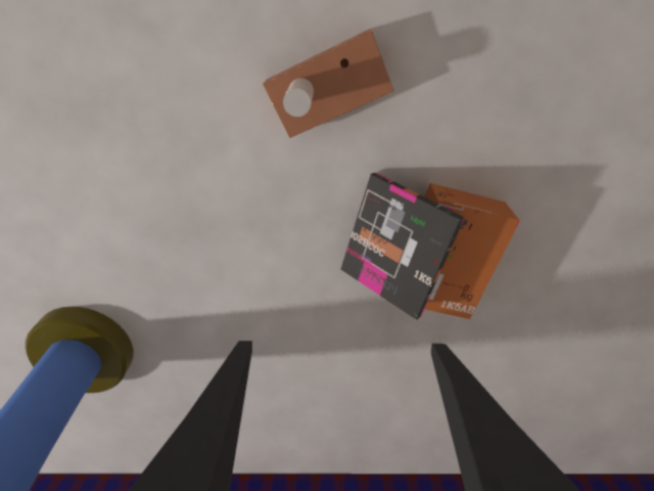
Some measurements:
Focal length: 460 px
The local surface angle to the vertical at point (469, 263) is 90 deg.
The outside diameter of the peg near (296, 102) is 1.6 centimeters.
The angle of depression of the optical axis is 61 deg.
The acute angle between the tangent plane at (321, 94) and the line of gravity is 90 deg.
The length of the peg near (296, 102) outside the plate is 3.6 centimeters.
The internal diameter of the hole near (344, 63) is 0.6 centimeters.
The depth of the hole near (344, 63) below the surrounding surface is 0.8 centimeters.
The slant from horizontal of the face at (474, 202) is 90 deg.
